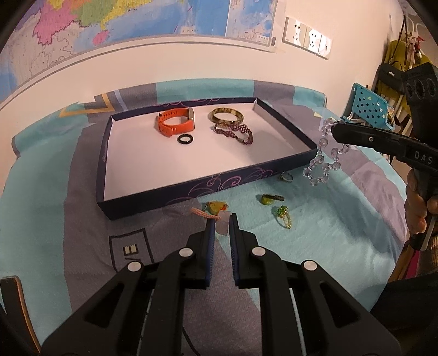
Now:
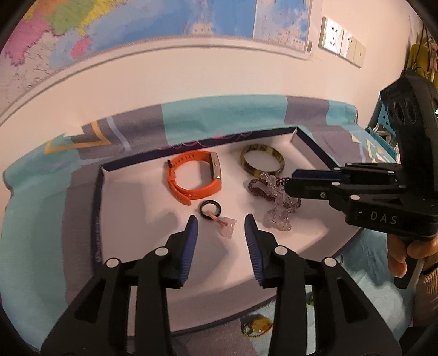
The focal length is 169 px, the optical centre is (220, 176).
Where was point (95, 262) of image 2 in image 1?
[101, 160]
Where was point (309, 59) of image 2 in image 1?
[273, 51]
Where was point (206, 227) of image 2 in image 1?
[182, 147]
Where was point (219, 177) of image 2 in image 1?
[192, 119]
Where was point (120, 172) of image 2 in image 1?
[124, 121]
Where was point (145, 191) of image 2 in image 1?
[141, 132]
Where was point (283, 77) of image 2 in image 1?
[251, 65]
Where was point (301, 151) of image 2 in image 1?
[260, 115]
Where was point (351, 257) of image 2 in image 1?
[302, 180]
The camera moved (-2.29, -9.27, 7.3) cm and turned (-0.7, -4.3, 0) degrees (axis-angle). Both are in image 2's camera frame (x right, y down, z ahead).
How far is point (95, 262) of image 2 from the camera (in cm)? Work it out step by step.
Match in image 1: (101, 160)
Lens distortion: too large to triangulate
Depth ≈ 9.7 cm
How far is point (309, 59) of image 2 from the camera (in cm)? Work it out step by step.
Match in image 1: (273, 51)
Lens distortion: too large to triangulate
Depth ≈ 26.8 cm
